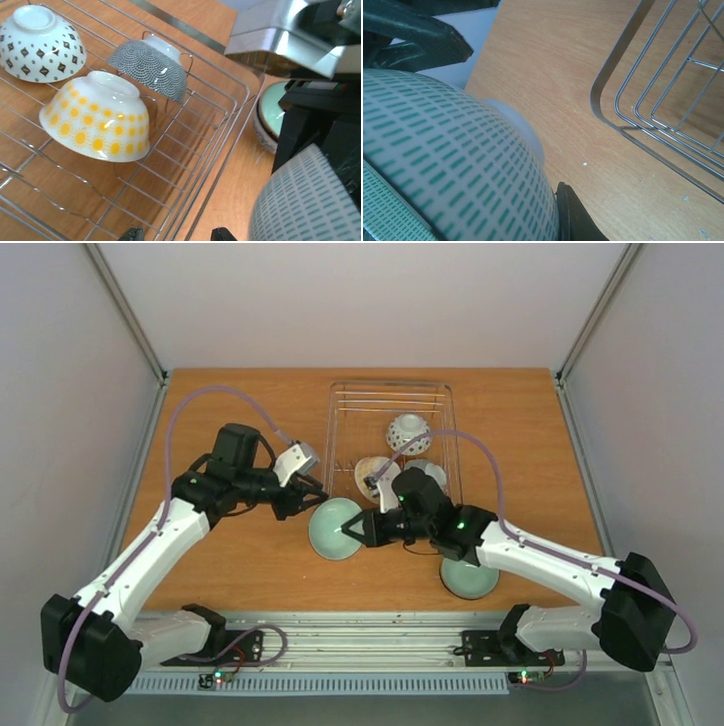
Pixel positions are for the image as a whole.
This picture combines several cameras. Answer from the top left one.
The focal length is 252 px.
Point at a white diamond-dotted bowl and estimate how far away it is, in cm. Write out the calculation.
Position in the image: (37, 42)
Edges: (12, 75), (66, 21)
Size in pixels = sqrt((66 - 12)^2 + (75 - 21)^2) = 76 px
Actual size: about 10.2 cm
Distance from the camera = focal length * actual size / size in pixels = 252 * 10.2 / 76 = 33.8 cm
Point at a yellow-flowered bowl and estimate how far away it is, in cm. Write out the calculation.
Position in the image: (97, 118)
Edges: (53, 98), (148, 132)
Size in pixels = sqrt((148 - 53)^2 + (132 - 98)^2) = 101 px
Actual size: about 9.8 cm
Distance from the camera = focal length * actual size / size in pixels = 252 * 9.8 / 101 = 24.5 cm
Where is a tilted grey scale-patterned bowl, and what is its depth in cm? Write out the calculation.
Position in the image: (154, 64)
Edges: (122, 45), (186, 80)
Size in pixels = sqrt((186 - 122)^2 + (80 - 45)^2) = 73 px
Actual size: about 8.9 cm
Distance from the camera = focal length * actual size / size in pixels = 252 * 8.9 / 73 = 30.7 cm
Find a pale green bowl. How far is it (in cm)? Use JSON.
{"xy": [269, 112], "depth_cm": 37.0}
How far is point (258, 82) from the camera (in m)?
0.501
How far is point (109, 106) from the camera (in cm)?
23.4
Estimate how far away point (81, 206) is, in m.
0.303
